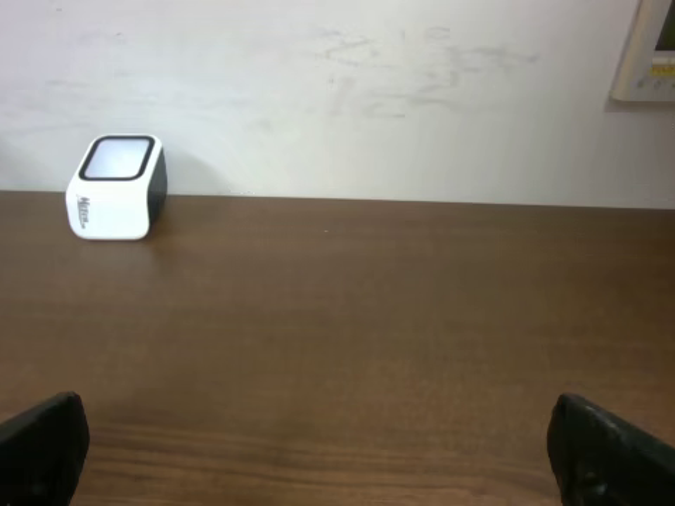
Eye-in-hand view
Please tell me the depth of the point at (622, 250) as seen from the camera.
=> Approximately 53.7 cm
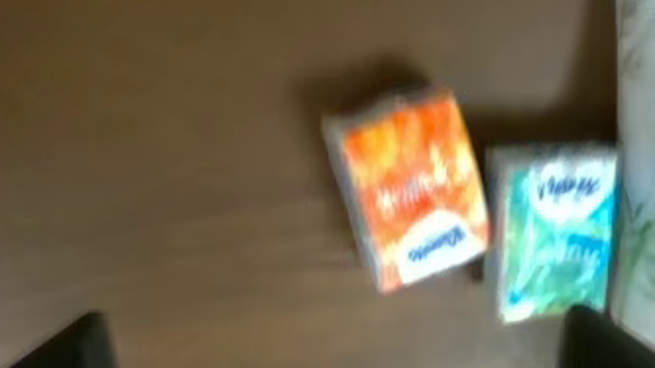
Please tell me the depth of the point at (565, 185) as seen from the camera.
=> Approximately 26.7 cm
